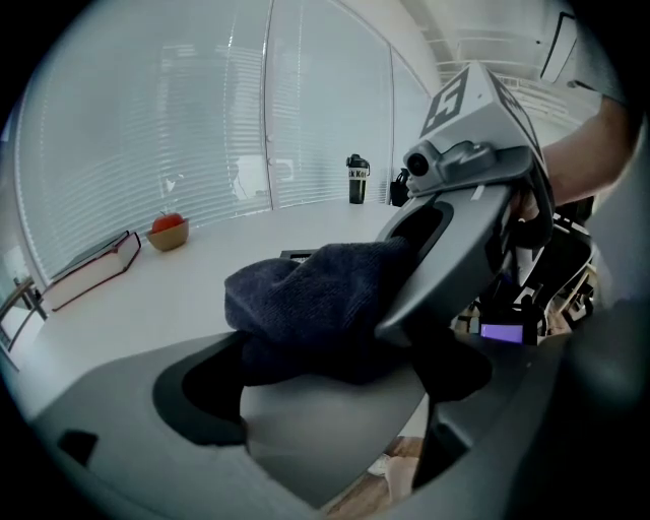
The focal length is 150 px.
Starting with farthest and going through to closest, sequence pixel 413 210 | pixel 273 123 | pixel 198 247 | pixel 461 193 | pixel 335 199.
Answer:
pixel 335 199 → pixel 273 123 → pixel 198 247 → pixel 413 210 → pixel 461 193

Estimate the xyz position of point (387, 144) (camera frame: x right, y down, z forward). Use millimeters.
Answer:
(465, -898, 1022)

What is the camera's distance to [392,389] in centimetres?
7.6

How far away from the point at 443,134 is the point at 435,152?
18mm

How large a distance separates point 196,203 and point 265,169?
30.0 cm

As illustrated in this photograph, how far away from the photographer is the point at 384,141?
0.986 metres

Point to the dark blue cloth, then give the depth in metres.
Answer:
(325, 300), 0.071 metres

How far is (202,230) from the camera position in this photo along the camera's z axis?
15.77 inches

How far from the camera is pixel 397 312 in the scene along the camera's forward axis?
74 mm

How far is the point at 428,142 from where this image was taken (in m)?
0.102

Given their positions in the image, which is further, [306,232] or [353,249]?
[306,232]

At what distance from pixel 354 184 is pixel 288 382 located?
69.6 centimetres

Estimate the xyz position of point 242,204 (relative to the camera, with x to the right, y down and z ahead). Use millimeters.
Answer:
(-347, -208, 546)

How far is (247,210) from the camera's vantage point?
56.7cm

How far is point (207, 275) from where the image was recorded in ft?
0.614

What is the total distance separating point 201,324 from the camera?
11.7cm

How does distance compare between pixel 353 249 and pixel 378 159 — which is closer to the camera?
pixel 353 249

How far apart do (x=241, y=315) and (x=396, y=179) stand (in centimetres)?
152.9
